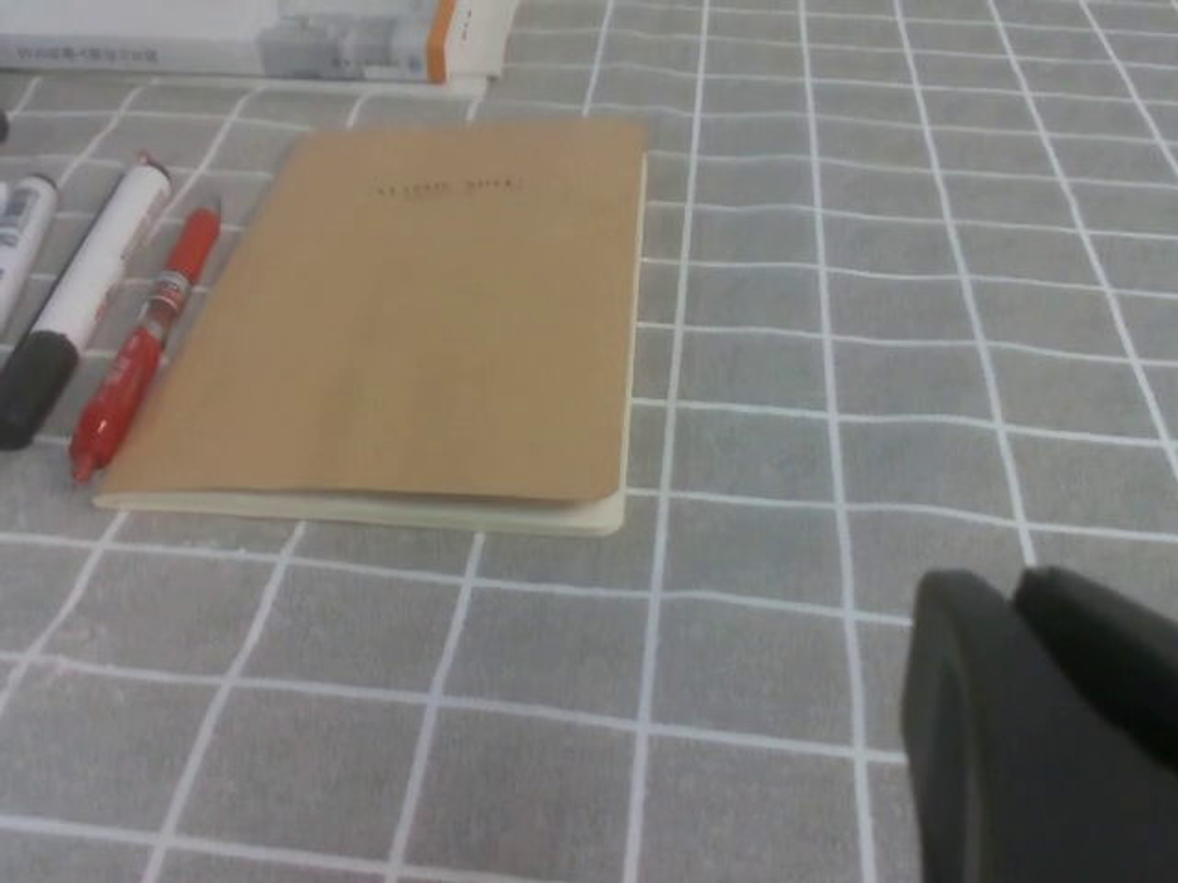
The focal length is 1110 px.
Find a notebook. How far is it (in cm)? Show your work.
Pixel: (407, 315)
Endpoints: (204, 304), (634, 330)
Size in pixels = √((634 − 204)² + (330 − 304)²) = 431 px
True size ≈ 13.9 cm
Distance = focal length × true size / size in pixels = 1110 × 13.9 / 431 = 35.8 cm
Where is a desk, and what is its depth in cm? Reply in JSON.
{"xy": [827, 552], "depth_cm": 28.8}
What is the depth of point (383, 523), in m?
0.295
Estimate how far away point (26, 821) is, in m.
0.234
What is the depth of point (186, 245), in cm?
38.5
